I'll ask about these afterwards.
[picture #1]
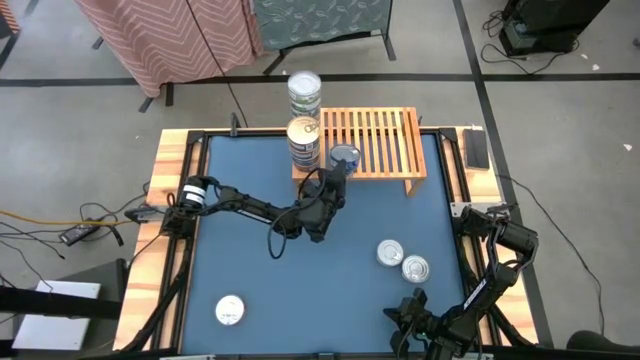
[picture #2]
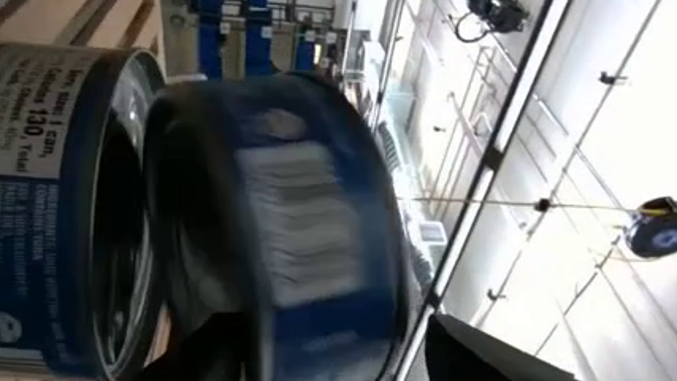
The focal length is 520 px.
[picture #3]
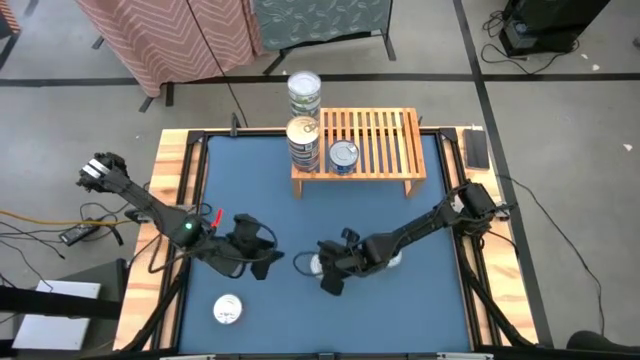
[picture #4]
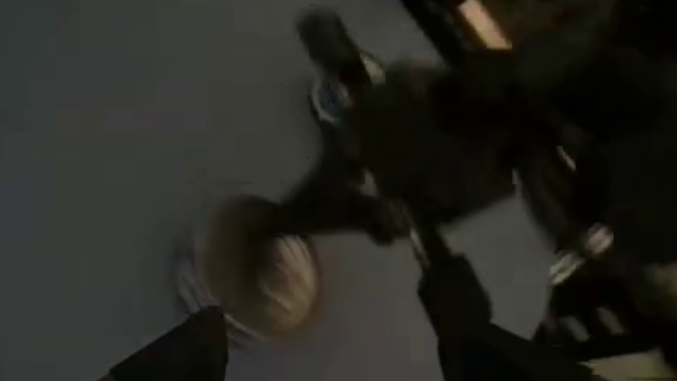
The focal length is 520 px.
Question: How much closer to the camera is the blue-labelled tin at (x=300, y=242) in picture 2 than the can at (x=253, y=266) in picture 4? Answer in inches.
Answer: 7.6

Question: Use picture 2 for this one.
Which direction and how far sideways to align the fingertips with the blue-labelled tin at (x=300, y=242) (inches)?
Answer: left: 0.3

